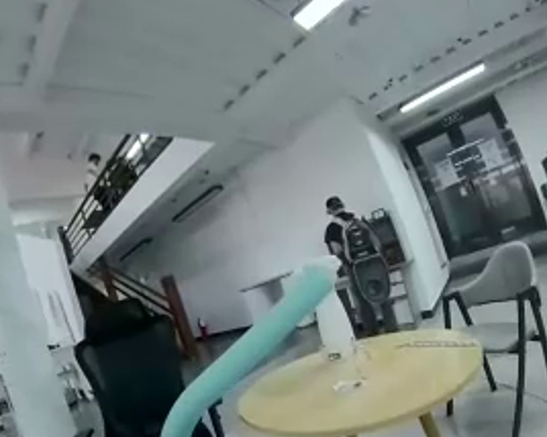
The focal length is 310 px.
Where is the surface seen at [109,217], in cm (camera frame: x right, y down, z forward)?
(-284.4, -12.7, 498.6)

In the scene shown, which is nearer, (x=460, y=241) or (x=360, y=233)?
(x=360, y=233)

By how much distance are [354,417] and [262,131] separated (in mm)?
3973

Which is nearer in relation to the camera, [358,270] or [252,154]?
[358,270]

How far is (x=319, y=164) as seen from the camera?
4.38 metres

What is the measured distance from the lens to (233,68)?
9.706 feet

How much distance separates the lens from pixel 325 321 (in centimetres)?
86.3

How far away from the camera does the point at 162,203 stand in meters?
4.74

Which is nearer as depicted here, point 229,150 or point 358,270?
point 358,270

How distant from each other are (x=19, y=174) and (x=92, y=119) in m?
3.43

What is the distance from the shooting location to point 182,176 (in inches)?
158.64

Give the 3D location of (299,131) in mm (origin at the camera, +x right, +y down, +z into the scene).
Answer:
(374, -1209, 4550)

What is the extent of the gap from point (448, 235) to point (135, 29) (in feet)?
17.62

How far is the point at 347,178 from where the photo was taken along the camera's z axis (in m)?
4.16

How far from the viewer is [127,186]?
4.81 m

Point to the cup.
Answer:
[352,364]

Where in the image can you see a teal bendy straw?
(203, 399)

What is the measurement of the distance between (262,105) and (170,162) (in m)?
1.39

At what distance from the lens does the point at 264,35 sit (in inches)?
106.35
